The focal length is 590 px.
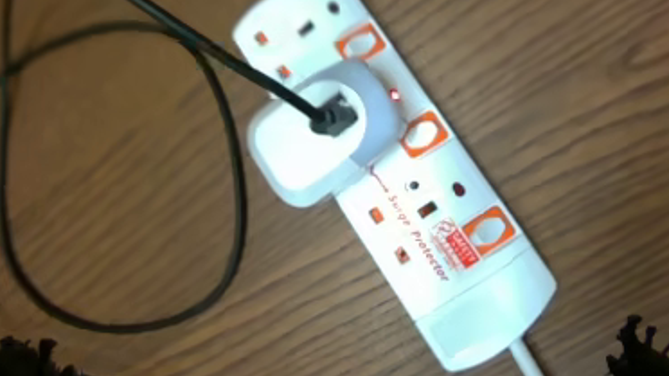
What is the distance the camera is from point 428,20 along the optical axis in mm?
300

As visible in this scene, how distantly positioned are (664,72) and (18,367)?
28.3cm

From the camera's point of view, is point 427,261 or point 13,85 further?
point 13,85

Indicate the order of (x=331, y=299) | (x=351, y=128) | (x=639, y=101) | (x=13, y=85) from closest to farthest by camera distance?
1. (x=351, y=128)
2. (x=639, y=101)
3. (x=331, y=299)
4. (x=13, y=85)

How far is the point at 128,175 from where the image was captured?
0.352m

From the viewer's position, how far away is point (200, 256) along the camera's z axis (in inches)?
13.30

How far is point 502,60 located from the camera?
289 millimetres

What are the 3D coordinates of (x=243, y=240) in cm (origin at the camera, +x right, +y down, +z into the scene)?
(-5.1, 2.9, 32.9)

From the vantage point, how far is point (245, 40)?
0.301m

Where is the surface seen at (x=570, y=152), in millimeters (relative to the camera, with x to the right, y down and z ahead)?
(114, -18, 280)

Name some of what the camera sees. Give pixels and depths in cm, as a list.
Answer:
- white adapter [310, 141]: 25.6 cm

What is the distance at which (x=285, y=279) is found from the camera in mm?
323

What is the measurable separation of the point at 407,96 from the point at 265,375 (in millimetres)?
171

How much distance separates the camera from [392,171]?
10.97 inches

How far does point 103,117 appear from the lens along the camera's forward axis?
357 millimetres

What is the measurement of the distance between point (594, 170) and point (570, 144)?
1.6cm

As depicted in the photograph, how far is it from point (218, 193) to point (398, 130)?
125 mm

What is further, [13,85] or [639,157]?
[13,85]
